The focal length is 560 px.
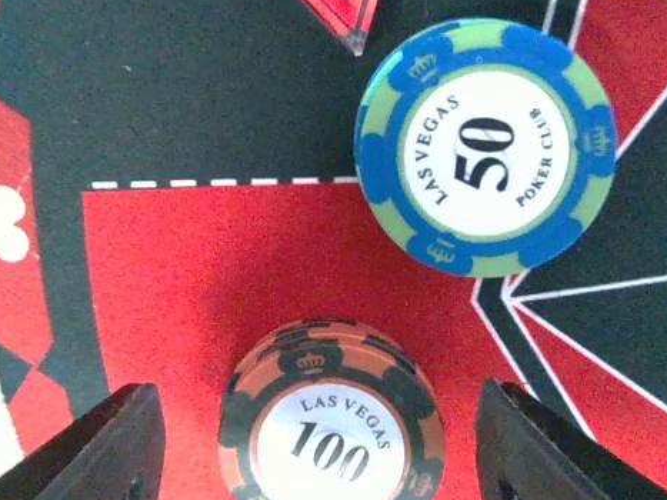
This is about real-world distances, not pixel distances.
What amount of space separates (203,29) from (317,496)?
86mm

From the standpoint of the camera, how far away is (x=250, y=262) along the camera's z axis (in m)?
0.11

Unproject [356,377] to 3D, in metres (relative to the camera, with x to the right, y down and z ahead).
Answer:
(0.004, 0.022, 0.096)

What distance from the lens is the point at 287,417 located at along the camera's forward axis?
98 millimetres

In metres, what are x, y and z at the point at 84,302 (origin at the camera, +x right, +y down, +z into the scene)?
(-0.049, 0.010, 0.109)

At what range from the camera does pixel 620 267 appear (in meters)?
0.10

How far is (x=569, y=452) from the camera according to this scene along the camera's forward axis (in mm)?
69

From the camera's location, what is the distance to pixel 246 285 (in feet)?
0.35

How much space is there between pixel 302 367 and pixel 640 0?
0.281ft

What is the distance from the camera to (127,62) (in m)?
0.10

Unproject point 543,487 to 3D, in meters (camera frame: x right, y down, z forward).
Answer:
(0.026, 0.029, 0.071)

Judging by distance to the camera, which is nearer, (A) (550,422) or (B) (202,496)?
(A) (550,422)

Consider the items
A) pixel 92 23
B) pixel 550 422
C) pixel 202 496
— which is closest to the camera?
pixel 550 422

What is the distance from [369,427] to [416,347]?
0.02 m

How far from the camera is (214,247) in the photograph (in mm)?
106

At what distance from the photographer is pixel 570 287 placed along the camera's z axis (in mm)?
106

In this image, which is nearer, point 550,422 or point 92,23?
point 550,422

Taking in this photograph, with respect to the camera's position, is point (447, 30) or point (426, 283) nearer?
point (447, 30)

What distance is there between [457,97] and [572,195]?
24 mm

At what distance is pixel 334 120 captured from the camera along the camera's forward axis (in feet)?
0.33

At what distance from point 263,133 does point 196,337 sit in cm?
4.2

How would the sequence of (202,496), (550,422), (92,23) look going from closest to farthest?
(550,422), (92,23), (202,496)
